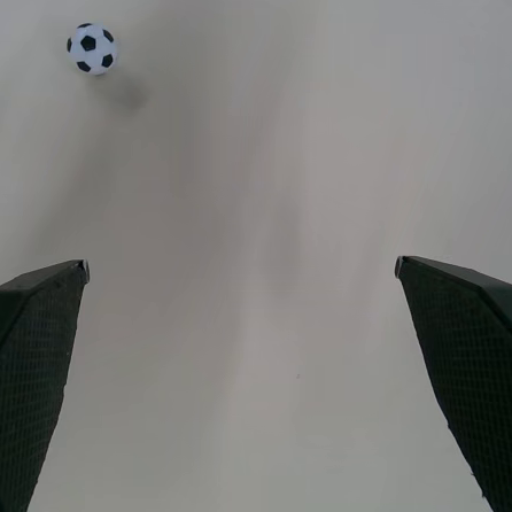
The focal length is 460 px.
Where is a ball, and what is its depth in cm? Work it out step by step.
Position in the image: (92, 47)
Edge pixels: (77, 65), (109, 32)
Apparent size = √((109 − 77)² + (65 − 32)²) = 46 px
True size ≈ 2.1 cm
Depth = focal length × true size / apparent size = 460 × 2.1 / 46 = 21.0 cm
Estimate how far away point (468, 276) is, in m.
0.080
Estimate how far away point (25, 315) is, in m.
0.071
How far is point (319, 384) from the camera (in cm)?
17.1
